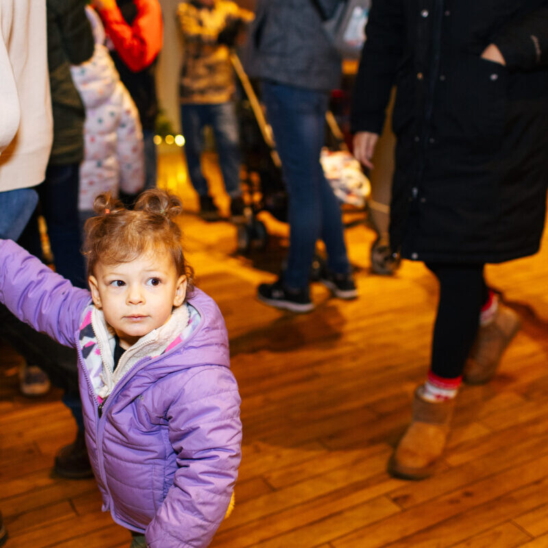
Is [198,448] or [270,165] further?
[270,165]

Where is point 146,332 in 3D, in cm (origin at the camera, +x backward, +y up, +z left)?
(-112, -10, 21)

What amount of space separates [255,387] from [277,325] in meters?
0.50

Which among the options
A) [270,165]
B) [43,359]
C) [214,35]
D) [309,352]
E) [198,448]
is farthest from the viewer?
[214,35]

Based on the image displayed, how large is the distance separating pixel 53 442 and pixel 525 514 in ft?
3.98

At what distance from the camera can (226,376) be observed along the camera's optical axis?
3.71ft

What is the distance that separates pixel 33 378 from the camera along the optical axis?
6.81 ft

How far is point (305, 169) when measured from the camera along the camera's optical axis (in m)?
2.59

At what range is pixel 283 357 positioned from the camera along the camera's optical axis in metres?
2.37

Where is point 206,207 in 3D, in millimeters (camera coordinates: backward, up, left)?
(-4078, 396, 400)

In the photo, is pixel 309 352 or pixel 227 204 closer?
pixel 309 352

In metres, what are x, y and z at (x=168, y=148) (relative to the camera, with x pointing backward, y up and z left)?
(-6.52, 1.19, 1.00)

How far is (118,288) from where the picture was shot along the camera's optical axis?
1106 mm

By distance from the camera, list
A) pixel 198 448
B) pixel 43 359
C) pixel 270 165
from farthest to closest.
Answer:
pixel 270 165, pixel 43 359, pixel 198 448

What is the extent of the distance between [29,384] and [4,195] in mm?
914

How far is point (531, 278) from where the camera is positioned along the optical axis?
3.11 meters

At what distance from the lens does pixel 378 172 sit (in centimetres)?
368

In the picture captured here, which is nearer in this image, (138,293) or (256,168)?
(138,293)

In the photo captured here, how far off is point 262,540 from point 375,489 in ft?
1.12

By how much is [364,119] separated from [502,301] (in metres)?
1.31

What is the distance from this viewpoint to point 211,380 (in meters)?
1.10

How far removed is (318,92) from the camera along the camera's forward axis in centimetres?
252

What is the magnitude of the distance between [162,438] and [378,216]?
255 cm
